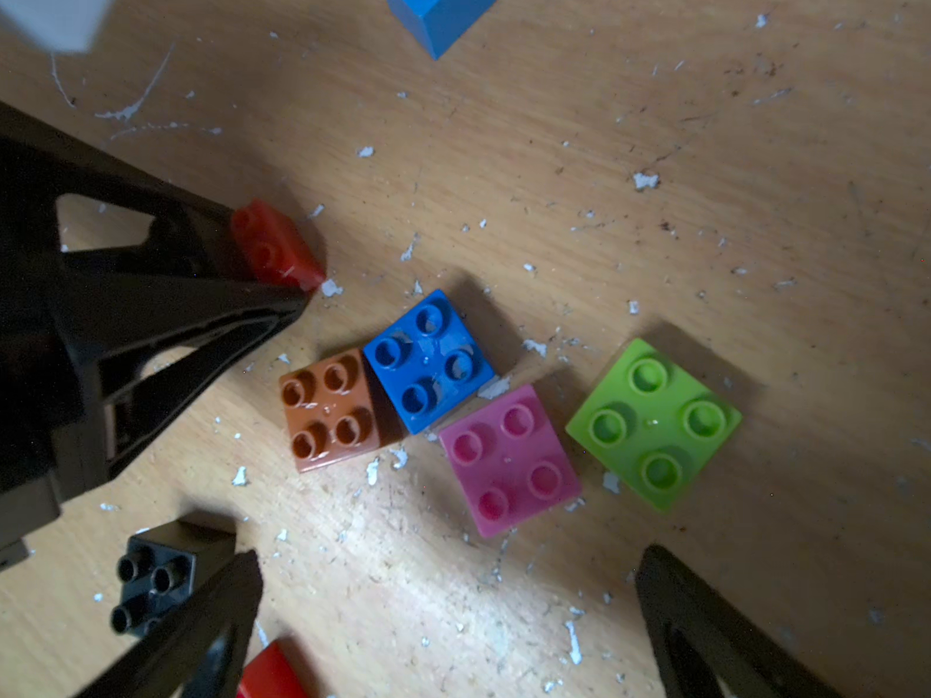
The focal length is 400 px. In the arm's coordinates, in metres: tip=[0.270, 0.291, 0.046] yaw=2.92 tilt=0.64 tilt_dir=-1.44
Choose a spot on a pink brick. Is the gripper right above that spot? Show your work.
Pink brick: at (508, 457)
Spot straight below the gripper: (470, 523)
Error right in the image ≈ 0.014 m
Error up in the image ≈ 0.023 m
Image right, in the arm's axes = (cos(yaw), sin(yaw)) = (cos(2.92), sin(2.92)) = (-0.976, 0.220)
Image up, in the arm's axes = (-sin(yaw), cos(yaw)) = (-0.220, -0.976)
Move = error right × image right + error up × image up = 0.014 × (-0.976, 0.220) + 0.023 × (-0.220, -0.976) = (-0.019, -0.019) m
New position = tip + move = (0.270, 0.291) + (-0.019, -0.019) = (0.251, 0.272) m
Length of the move = √((-0.019)² + (-0.019)²) = 0.027 m
Lined up (within 0.02 m)? 0.027 ≥ 0.02, so no
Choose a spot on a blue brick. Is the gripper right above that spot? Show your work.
Blue brick: at (429, 364)
Spot straight below the gripper: (470, 523)
Error right in the image ≈ -0.009 m
Error up in the image ≈ 0.048 m
Image right, in the arm's axes = (cos(yaw), sin(yaw)) = (cos(2.92), sin(2.92)) = (-0.976, 0.220)
Image up, in the arm's axes = (-sin(yaw), cos(yaw)) = (-0.220, -0.976)
Move = error right × image right + error up × image up = -0.009 × (-0.976, 0.220) + 0.048 × (-0.220, -0.976) = (-0.002, -0.049) m
New position = tip + move = (0.270, 0.291) + (-0.002, -0.049) = (0.268, 0.242) m
Length of the move = √((-0.002)² + (-0.049)²) = 0.049 m
Lined up (within 0.02 m)? 0.049 ≥ 0.02, so no
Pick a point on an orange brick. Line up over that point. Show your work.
Orange brick: at (323, 391)
Spot straight below the gripper: (470, 523)
Error right in the image ≈ -0.045 m
Error up in the image ≈ 0.040 m
Image right, in the arm's axes = (cos(yaw), sin(yaw)) = (cos(2.92), sin(2.92)) = (-0.976, 0.220)
Image up, in the arm's axes = (-sin(yaw), cos(yaw)) = (-0.220, -0.976)
Move = error right × image right + error up × image up = -0.045 × (-0.976, 0.220) + 0.040 × (-0.220, -0.976) = (0.035, -0.049) m
New position = tip + move = (0.270, 0.291) + (0.035, -0.049) = (0.305, 0.242) m
Length of the move = √(0.035² + (-0.049)²) = 0.060 m
Lined up already (within 0.02 m)? 0.060 ≥ 0.02, so no
